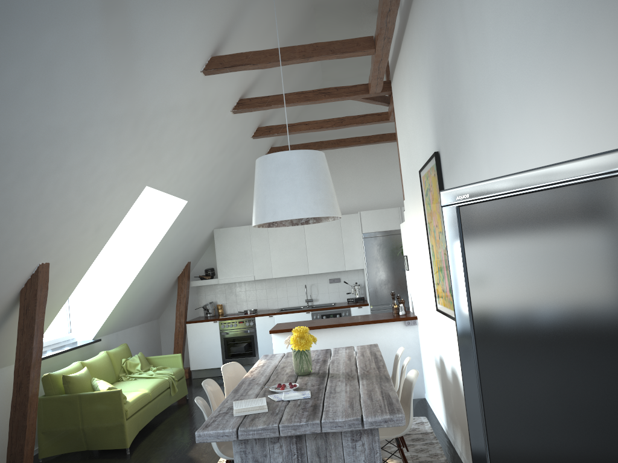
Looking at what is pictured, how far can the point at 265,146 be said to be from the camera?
861cm

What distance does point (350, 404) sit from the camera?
3119mm

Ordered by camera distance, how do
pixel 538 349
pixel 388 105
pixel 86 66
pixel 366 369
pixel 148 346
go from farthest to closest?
pixel 148 346, pixel 388 105, pixel 366 369, pixel 86 66, pixel 538 349

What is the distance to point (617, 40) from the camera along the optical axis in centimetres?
133

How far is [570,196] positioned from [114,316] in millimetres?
7059

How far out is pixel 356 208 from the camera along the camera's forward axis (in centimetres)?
918

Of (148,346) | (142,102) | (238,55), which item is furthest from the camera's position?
(148,346)

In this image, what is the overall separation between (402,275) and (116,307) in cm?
419

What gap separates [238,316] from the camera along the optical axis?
27.8 ft

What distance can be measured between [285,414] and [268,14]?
162 inches

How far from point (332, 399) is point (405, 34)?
3132 millimetres

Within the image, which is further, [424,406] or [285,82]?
[285,82]

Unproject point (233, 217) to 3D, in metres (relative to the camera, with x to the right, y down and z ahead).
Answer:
(-1.32, -0.25, 9.32)

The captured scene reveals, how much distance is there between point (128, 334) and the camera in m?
7.97

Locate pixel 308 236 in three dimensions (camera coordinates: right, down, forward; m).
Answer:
(0.00, 0.08, 8.75)

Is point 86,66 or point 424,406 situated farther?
point 424,406

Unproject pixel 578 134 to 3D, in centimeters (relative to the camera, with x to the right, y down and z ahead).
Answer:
(80, -29, 160)

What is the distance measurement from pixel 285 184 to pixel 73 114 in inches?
60.0

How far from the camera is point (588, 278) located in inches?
28.7

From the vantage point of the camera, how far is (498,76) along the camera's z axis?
2274 millimetres

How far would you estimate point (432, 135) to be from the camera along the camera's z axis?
392 cm

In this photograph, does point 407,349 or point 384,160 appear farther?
point 384,160

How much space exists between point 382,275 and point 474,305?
295 inches
